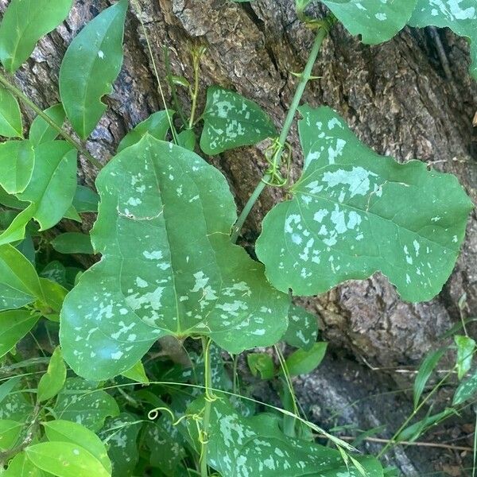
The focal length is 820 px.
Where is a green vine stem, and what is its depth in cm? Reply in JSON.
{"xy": [285, 128], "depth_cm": 33.2}
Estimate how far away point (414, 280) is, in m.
0.330
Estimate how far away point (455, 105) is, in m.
0.392
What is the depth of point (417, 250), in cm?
33.2
